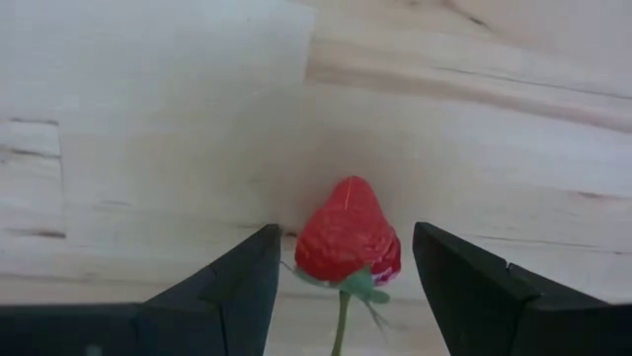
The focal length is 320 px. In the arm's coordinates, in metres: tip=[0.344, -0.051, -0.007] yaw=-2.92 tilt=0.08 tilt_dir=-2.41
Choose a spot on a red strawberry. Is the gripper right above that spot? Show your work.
Red strawberry: at (345, 237)
Where the gripper would land: (348, 234)
Error right in the picture ≈ -0.004 m
Error up in the picture ≈ 0.008 m
Picture right, in the arm's axes = (cos(yaw), sin(yaw)) = (cos(-2.92), sin(-2.92)) = (-0.976, -0.220)
Picture up, in the arm's axes = (-sin(yaw), cos(yaw)) = (0.220, -0.976)
Move = error right × picture right + error up × picture up = -0.004 × (-0.976, -0.220) + 0.008 × (0.220, -0.976) = (0.006, -0.007) m
Target = tip + move = (0.344, -0.051) + (0.006, -0.007) = (0.350, -0.058) m
Length of the move = √(0.006² + (-0.007)²) = 0.009 m
Lined up (within 0.02 m)? 0.009 < 0.02, so yes
